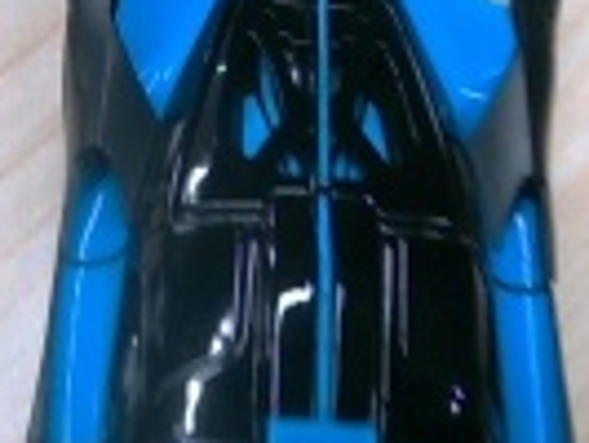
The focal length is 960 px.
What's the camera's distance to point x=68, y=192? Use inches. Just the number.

4.7

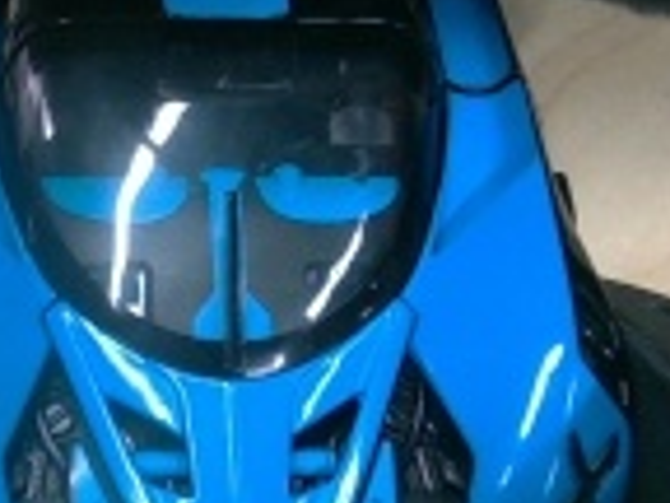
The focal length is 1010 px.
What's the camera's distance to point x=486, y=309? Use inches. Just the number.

3.3

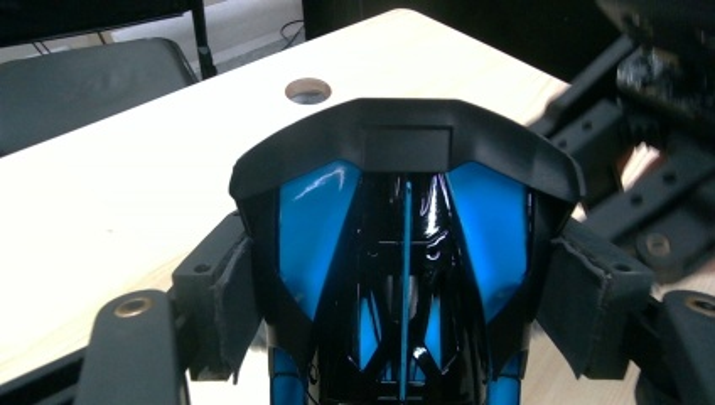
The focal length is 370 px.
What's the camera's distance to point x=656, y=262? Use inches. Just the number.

3.8

